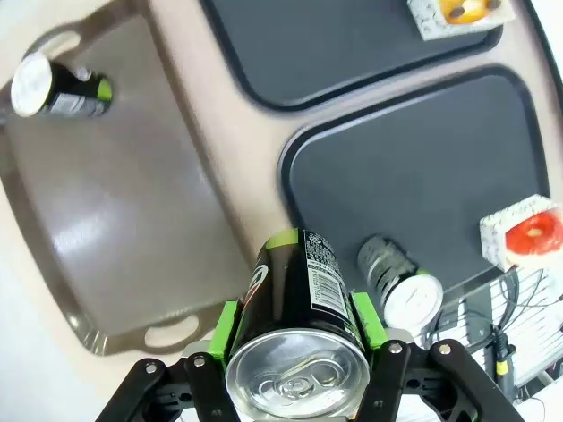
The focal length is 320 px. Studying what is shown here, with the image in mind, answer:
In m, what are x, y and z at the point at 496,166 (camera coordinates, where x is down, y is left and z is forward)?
(-0.058, -0.264, 0.337)

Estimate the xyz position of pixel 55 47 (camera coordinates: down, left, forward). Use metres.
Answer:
(-0.208, 0.280, 0.297)

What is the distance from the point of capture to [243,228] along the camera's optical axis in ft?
1.157

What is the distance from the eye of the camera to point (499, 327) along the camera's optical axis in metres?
0.547

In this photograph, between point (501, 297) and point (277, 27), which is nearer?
point (277, 27)

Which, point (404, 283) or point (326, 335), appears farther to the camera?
point (404, 283)

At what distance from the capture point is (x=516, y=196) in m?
0.345

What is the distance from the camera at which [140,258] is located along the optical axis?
0.360 m

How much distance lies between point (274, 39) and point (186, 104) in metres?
0.114

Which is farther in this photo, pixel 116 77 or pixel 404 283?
pixel 116 77

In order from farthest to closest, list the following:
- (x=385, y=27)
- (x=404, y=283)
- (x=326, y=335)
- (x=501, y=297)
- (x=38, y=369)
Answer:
(x=501, y=297) > (x=38, y=369) > (x=385, y=27) > (x=404, y=283) > (x=326, y=335)

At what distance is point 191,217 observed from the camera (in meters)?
0.349

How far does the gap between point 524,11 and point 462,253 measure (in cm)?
35.6

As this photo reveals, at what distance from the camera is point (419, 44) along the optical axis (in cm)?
30.5

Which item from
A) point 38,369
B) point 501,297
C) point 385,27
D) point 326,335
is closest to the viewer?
point 326,335

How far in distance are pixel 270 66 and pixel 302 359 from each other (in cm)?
29.3

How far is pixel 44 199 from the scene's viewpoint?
34.2 centimetres

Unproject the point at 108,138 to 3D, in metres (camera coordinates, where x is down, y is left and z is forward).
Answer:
(-0.085, 0.196, 0.326)

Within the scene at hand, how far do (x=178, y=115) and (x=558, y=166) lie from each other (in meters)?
0.507

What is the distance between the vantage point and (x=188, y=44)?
12.07 inches

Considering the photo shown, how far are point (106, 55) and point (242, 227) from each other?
25.6cm

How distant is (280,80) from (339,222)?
16.4cm

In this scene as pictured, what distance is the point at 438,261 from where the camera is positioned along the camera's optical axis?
36.5 centimetres
